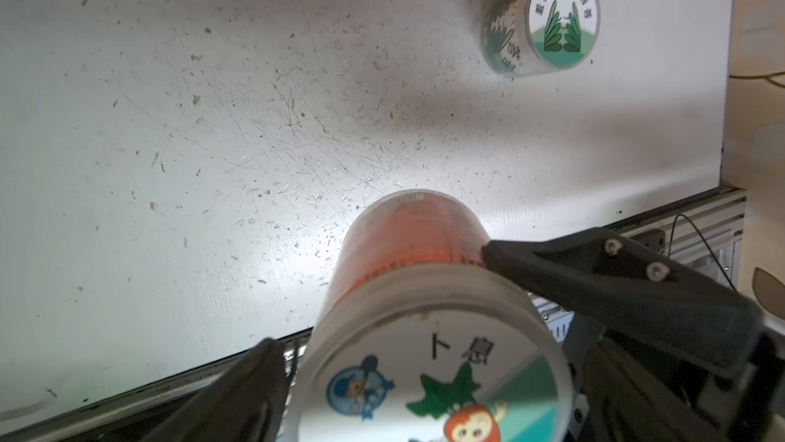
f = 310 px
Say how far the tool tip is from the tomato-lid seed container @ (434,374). 0.010 m
